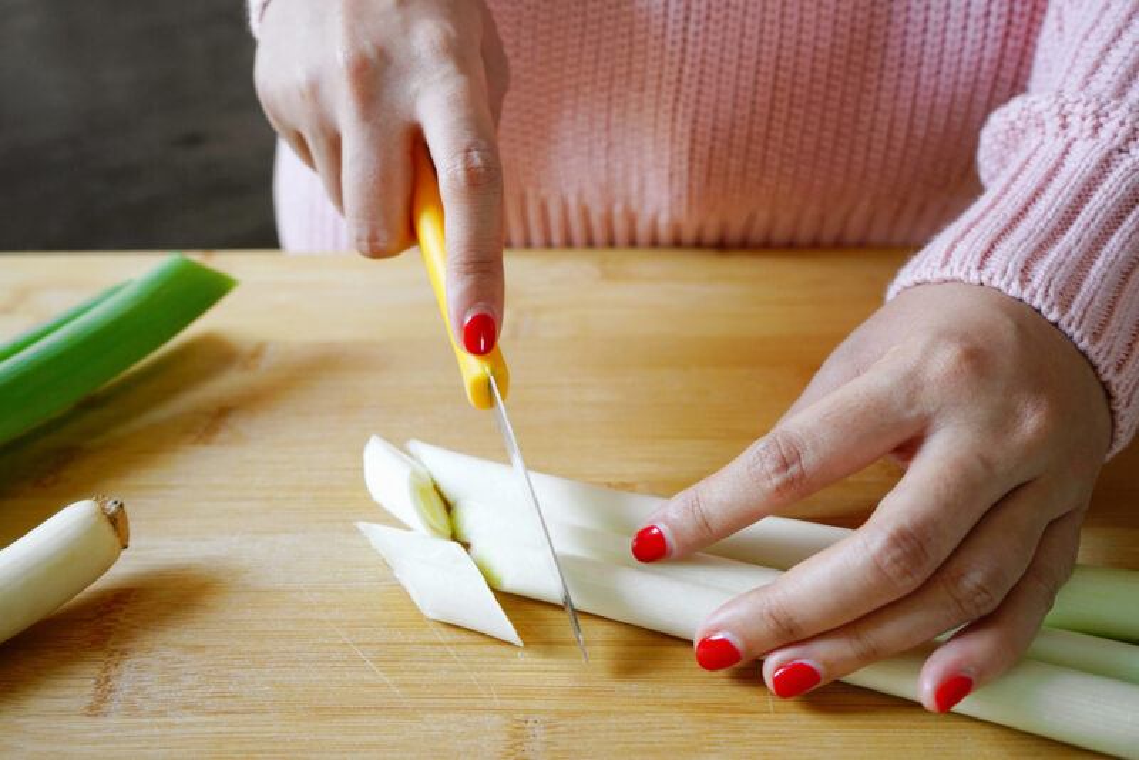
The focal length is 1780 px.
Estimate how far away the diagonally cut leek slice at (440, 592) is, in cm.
45.9
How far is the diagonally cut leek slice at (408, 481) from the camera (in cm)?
48.4
